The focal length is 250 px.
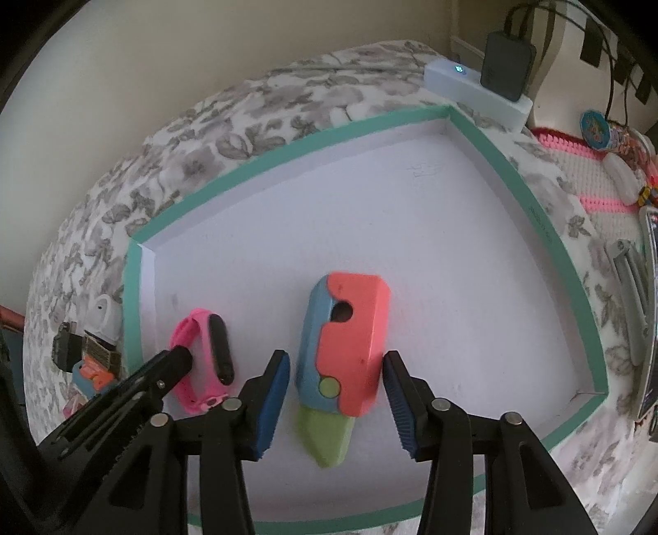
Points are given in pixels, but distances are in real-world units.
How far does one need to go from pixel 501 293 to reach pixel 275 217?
157 millimetres

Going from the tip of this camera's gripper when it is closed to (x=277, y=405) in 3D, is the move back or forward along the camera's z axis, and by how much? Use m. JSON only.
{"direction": "back", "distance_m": 0.037}

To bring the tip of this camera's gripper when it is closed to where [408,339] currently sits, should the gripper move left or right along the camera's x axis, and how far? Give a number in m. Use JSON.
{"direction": "right", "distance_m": 0.039}

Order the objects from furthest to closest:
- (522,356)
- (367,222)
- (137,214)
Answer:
(137,214) > (367,222) > (522,356)

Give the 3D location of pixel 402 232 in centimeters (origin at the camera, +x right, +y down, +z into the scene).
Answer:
(4.3, -3.5, 15.0)

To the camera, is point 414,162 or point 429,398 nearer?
point 429,398

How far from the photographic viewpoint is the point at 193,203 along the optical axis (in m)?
0.167

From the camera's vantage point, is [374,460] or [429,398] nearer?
[429,398]

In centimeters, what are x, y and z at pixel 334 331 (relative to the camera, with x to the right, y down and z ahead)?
(0.0, 1.9, 11.9)

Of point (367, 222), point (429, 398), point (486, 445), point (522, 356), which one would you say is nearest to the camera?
point (486, 445)

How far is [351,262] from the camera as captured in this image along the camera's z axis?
0.150 m

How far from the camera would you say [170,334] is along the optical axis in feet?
0.536

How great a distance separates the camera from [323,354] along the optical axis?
117 millimetres

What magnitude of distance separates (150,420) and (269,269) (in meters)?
0.116

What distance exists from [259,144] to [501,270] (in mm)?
224

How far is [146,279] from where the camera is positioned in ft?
0.575

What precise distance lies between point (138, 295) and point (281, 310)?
129 millimetres

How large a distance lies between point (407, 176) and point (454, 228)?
2.00 inches

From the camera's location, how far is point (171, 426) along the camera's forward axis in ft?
0.202

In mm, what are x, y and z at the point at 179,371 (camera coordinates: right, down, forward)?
(-94, 50, 128)

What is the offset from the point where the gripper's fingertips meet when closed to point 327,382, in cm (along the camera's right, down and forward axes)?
(-0.4, 0.7, -1.6)

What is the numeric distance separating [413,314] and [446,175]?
4.14 inches

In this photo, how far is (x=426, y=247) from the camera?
14.4 cm

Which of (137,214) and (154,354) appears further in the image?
(137,214)

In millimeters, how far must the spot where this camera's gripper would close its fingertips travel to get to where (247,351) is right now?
57

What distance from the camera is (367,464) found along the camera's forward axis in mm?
115

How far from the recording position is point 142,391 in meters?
0.089
